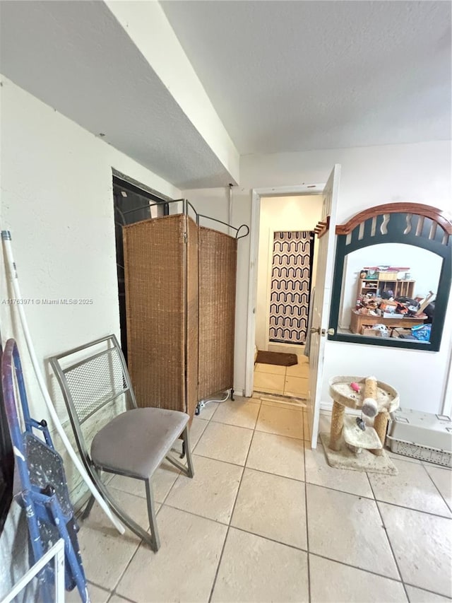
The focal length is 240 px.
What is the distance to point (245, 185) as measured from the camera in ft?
7.47

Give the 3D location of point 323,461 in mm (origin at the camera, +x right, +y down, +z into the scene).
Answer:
(701, 1144, 1724)

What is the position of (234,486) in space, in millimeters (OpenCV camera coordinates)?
(56, 1160, 1514)

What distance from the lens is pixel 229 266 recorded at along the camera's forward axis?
2271 millimetres

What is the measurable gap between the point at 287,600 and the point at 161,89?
2.19m

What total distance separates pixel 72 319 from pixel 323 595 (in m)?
1.71

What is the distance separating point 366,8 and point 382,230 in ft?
4.76

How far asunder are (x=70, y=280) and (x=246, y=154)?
1868 millimetres

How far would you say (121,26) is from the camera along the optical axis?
732mm

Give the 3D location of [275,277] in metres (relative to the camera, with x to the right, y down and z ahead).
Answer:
(0.76, -0.37, 3.72)

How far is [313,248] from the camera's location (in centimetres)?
355

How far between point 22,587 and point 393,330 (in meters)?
2.60

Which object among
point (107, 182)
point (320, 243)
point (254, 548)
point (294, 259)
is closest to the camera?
point (254, 548)

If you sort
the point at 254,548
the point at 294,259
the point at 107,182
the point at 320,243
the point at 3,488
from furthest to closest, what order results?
the point at 294,259 → the point at 320,243 → the point at 107,182 → the point at 254,548 → the point at 3,488

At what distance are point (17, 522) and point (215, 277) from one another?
172cm

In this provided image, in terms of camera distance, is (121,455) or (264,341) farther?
(264,341)

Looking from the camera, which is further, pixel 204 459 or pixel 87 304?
pixel 204 459

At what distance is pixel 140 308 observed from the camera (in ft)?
5.55

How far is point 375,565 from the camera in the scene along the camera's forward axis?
112 cm

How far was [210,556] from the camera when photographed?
1.14m

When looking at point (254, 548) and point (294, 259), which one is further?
point (294, 259)

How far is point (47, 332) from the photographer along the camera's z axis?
118cm

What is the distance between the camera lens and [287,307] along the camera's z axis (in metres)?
3.74
